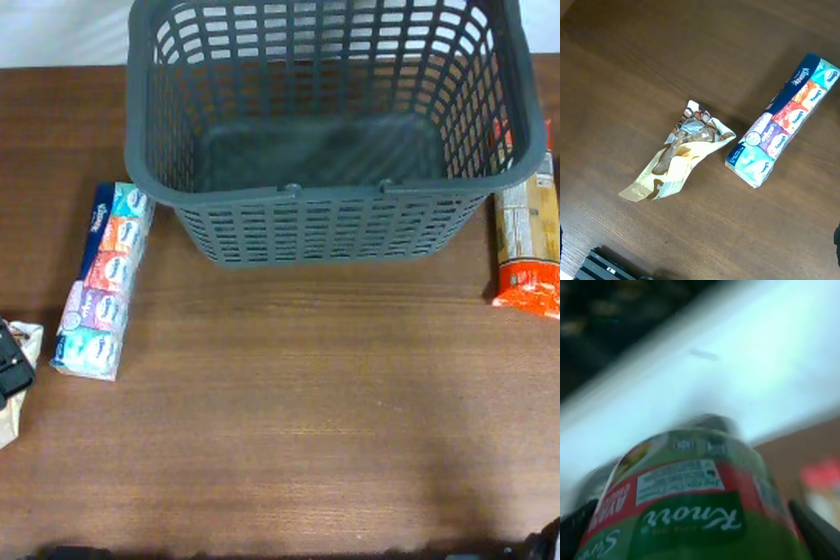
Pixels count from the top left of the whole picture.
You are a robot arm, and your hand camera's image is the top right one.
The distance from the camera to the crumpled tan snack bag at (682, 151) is 436mm.
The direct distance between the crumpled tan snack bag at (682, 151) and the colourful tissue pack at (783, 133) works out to 176mm.
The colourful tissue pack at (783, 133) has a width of 69mm.
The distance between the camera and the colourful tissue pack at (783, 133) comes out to 431mm.
